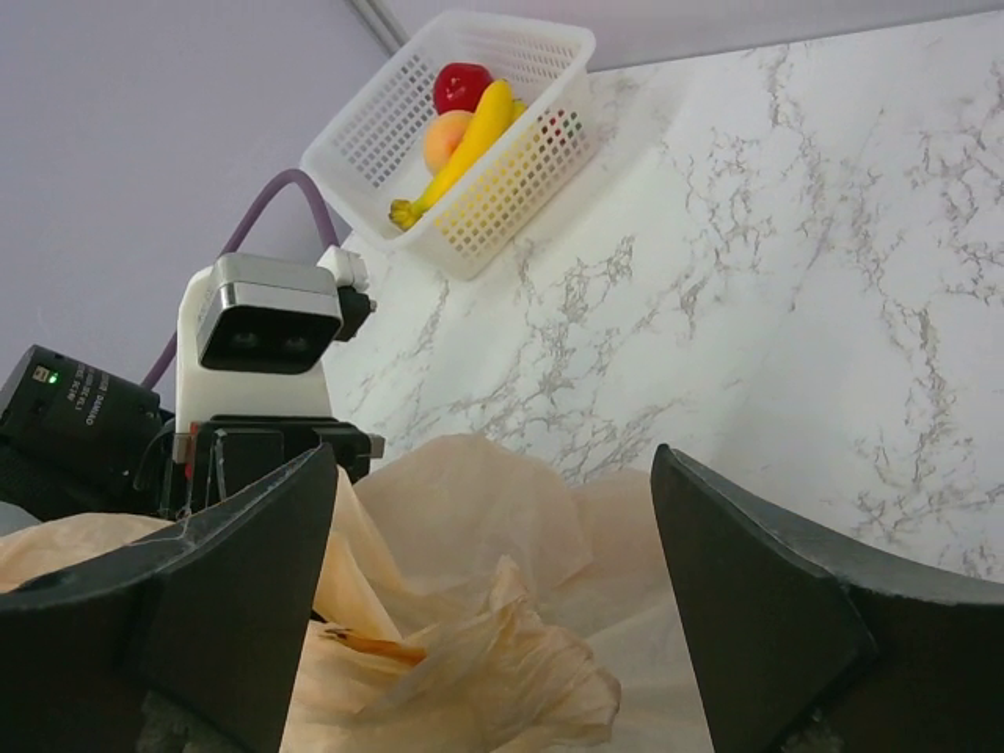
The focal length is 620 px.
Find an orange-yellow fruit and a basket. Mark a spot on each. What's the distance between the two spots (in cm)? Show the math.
Orange-yellow fruit: at (444, 134), depth ≈ 62.1 cm
Basket: at (364, 160), depth ≈ 78.9 cm
Gap in the image plane ≈ 12.3 cm
Depth gap = 78.9 - 62.1 = 16.8 cm
Distance = sqrt(gap in the image plane^2 + depth gap^2) = sqrt(12.3^2 + 16.8^2) = 20.8 cm
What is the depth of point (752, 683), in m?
0.09
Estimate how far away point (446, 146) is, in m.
0.62
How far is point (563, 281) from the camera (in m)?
0.54
